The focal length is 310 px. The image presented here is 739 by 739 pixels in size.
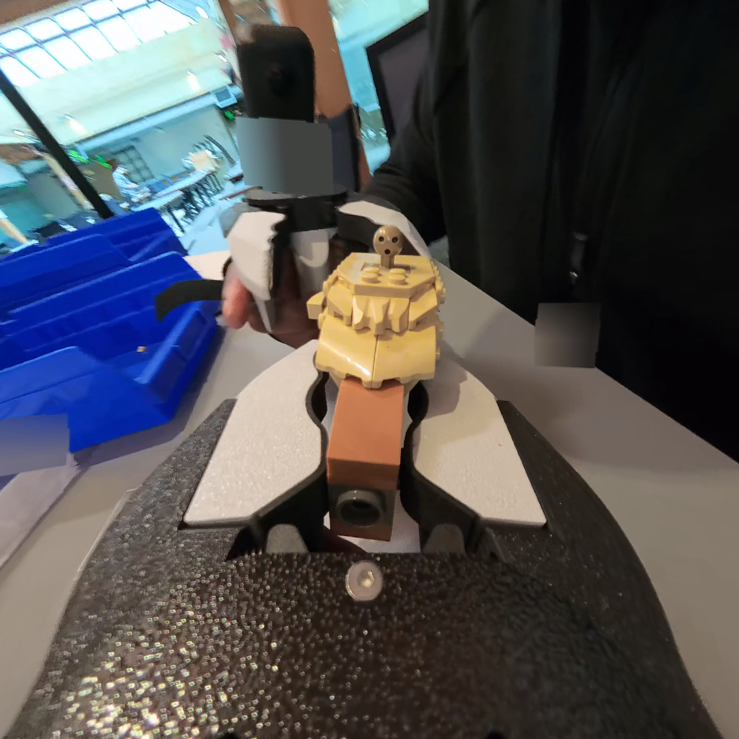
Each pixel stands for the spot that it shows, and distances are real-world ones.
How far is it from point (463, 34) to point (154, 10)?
6818 millimetres

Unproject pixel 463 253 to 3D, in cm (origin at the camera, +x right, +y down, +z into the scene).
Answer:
(10.1, -12.5, 33.2)

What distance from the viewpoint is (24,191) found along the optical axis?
480.3 centimetres

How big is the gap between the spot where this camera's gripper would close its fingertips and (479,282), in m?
0.242

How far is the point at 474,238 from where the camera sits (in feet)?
1.009

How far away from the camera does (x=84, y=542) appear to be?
0.729 ft

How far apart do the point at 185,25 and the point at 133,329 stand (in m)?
6.623

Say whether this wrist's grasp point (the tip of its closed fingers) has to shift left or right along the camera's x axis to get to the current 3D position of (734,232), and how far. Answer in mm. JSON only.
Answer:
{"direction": "right", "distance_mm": 167}

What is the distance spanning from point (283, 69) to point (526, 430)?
23.1cm

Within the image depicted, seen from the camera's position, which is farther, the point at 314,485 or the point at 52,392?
the point at 52,392

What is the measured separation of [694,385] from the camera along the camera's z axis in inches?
7.10

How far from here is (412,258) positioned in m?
0.115

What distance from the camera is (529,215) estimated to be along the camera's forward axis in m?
0.229

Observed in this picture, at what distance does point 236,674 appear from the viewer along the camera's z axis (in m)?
0.040

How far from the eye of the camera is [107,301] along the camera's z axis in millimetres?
408

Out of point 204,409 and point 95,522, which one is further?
point 204,409

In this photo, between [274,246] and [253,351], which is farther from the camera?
[253,351]

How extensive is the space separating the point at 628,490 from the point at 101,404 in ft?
1.242

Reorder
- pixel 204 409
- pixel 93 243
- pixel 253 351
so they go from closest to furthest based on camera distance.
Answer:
pixel 204 409
pixel 253 351
pixel 93 243

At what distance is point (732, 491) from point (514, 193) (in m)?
0.217

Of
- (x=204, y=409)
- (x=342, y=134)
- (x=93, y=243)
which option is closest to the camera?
(x=204, y=409)

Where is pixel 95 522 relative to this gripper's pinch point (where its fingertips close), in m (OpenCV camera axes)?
(-0.205, 0.126, 0.091)

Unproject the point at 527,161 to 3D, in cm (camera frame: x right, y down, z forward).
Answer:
(10.9, -14.4, 21.4)

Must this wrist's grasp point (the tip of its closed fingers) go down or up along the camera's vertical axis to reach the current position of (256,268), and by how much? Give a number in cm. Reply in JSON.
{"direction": "up", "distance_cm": 3.4}

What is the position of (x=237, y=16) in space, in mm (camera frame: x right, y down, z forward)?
(-1768, -4718, 4147)

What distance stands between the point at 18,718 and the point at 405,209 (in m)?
0.399

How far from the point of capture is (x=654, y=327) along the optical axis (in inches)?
7.40
